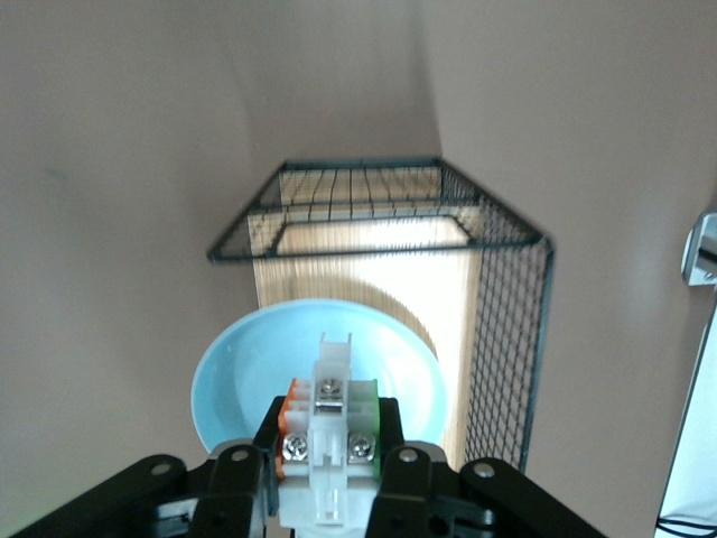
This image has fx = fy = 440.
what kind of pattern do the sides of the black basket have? a wire grid mesh
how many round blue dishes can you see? there's just one round blue dish.
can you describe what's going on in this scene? a black gripper is holding a small white plastic part with metal screws and orange and green sides. behind it there's a light blue round dish and a black wire basket with a light wood-look base, all on a plain pale surface.
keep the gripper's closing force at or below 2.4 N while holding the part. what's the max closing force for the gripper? 2.4 N
Which sits closer to the camera, the spot seen at (329, 443) or the plate seen at (252, 370), in this frame? Reply in plain English. Should be the spot seen at (329, 443).
